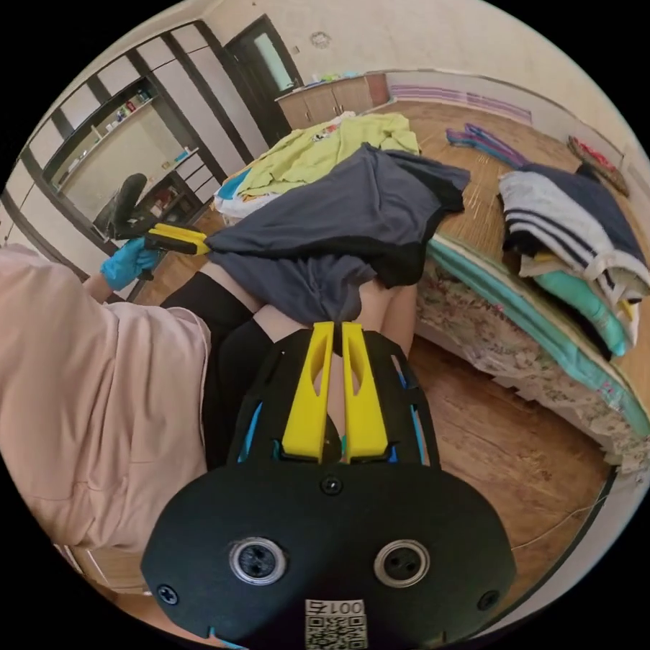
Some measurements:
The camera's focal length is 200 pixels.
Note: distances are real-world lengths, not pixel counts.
Q1. Distance, point (421, 292) to point (202, 163)?
A1. roughly 321.2 cm

Q2. Along the viewing direction, how far away is point (459, 317)?
A2. Approximately 40.6 cm.

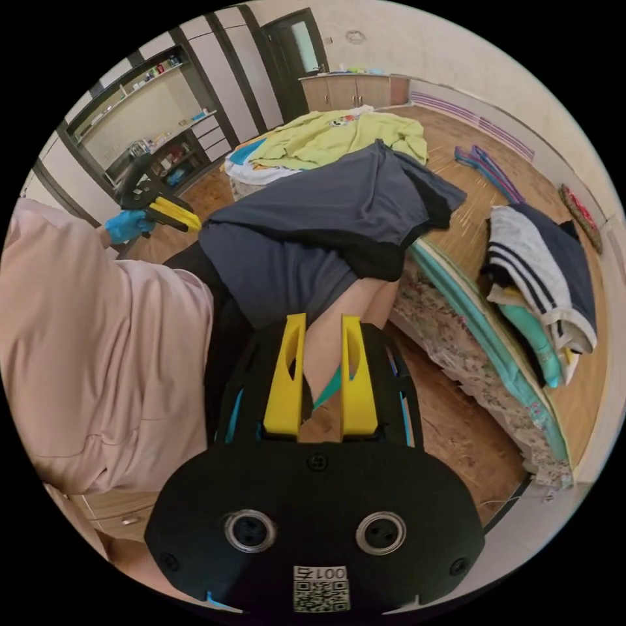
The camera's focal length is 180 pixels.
Q3. Distance, point (376, 257) to point (433, 264)?
A3. roughly 15.3 cm

Q4. Along the viewing direction, how far away is point (186, 305)?
A4. Approximately 20.7 cm.

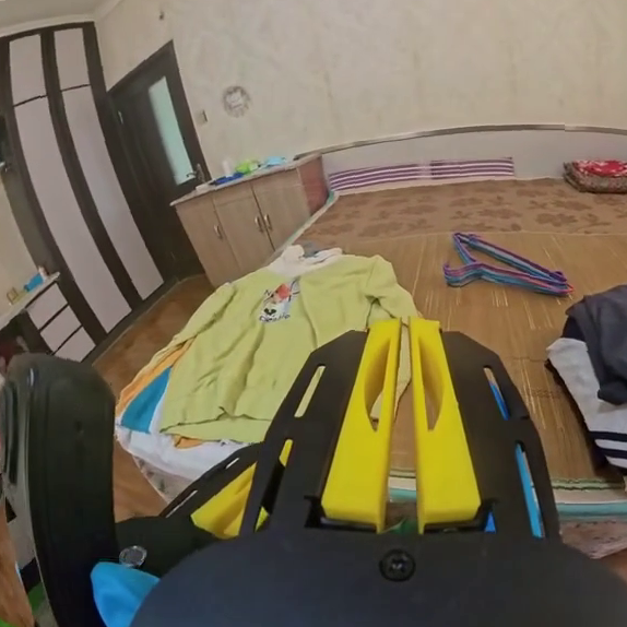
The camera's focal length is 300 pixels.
Q5. Distance, point (545, 262) to point (193, 270)?
A5. roughly 318.8 cm

Q6. Along the viewing direction, how far away is point (329, 557)?
A6. Approximately 4.5 cm.

